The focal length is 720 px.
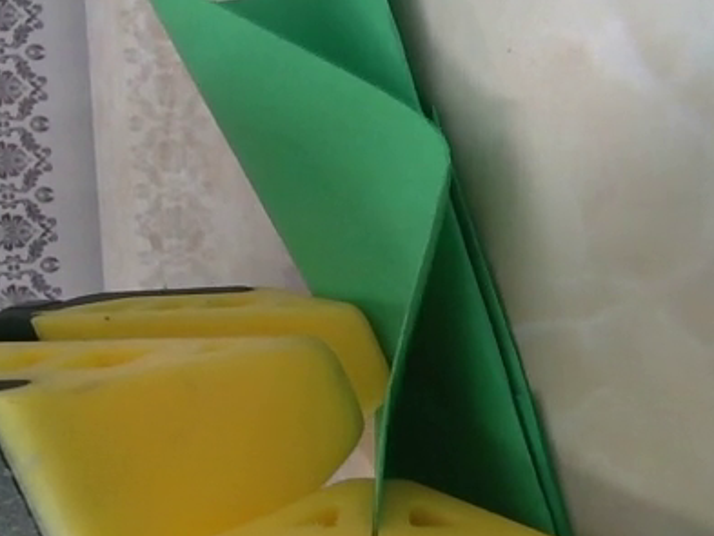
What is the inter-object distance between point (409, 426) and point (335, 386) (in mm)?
24

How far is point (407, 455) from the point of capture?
0.108m

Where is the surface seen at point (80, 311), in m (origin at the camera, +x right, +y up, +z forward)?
(-0.047, -0.007, 0.122)

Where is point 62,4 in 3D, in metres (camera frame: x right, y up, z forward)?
(-0.240, 0.215, 0.578)

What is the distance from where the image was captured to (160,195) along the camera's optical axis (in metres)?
0.307

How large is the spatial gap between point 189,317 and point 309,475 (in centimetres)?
4.1

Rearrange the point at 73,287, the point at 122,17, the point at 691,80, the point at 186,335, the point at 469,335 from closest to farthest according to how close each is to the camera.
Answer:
the point at 691,80 → the point at 469,335 → the point at 186,335 → the point at 122,17 → the point at 73,287

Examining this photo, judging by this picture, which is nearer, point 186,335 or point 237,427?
point 237,427

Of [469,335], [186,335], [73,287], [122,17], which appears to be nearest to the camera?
[469,335]

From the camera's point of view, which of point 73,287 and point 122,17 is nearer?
point 122,17

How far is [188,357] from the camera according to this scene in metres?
0.076

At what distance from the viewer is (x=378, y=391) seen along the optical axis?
100 millimetres

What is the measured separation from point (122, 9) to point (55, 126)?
0.243 meters

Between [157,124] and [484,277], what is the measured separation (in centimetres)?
24.6

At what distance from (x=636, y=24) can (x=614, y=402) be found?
3.9 centimetres

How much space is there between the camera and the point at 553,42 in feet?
0.260

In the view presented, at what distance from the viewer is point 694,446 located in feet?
0.217

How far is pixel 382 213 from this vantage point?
0.330 feet

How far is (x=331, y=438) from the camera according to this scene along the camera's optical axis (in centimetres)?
8.4

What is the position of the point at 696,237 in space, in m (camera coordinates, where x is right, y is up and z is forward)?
(0.031, 0.003, 0.064)

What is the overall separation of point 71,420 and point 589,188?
0.186 ft

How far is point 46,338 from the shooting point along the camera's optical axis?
0.113 m
